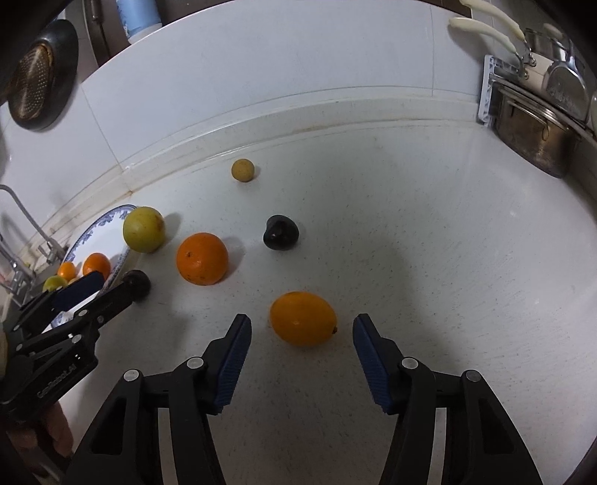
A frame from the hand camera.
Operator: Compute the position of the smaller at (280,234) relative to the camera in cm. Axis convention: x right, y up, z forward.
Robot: [-1.5, 1.6, 16.7]
